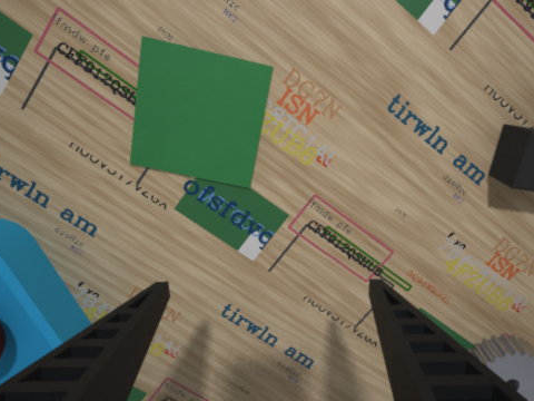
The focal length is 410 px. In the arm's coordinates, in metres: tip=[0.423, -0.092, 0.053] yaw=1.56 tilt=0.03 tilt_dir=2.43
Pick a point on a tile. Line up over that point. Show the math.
Tile: at (198, 113)
Spot straight below the gripper: (278, 190)
Gap right in the image ≈ -0.042 m
Gap up in the image ≈ 0.046 m
Image right, in the arm's axes = (cos(yaw), sin(yaw)) = (cos(1.56), sin(1.56)) = (0.011, 1.000)
Image up, in the arm's axes = (-sin(yaw), cos(yaw)) = (-1.000, 0.011)
Move = gap right · image right + gap up · image up = -0.042 · (0.011, 1.000) + 0.046 · (-1.000, 0.011) = (-0.046, -0.041) m
New position = tip + move = (0.423, -0.092) + (-0.046, -0.041) = (0.377, -0.133) m
Length of the move = √((-0.046)² + (-0.041)²) = 0.062 m
Lined up before the move (within 0.02 m)? 0.062 ≥ 0.02, so no
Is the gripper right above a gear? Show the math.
Gear: at (515, 364)
Spot straight below the gripper: (278, 190)
Gap right in the image ≈ 0.150 m
Gap up in the image ≈ -0.114 m
Image right, in the arm's axes = (cos(yaw), sin(yaw)) = (cos(1.56), sin(1.56)) = (0.011, 1.000)
Image up, in the arm's axes = (-sin(yaw), cos(yaw)) = (-1.000, 0.011)
Move = gap right · image right + gap up · image up = 0.150 · (0.011, 1.000) + (-0.114) · (-1.000, 0.011) = (0.116, 0.149) m
New position = tip + move = (0.423, -0.092) + (0.116, 0.149) = (0.539, 0.057) m
Length of the move = √(0.116² + 0.149²) = 0.189 m
Lined up (within 0.02 m)? 0.189 ≥ 0.02, so no
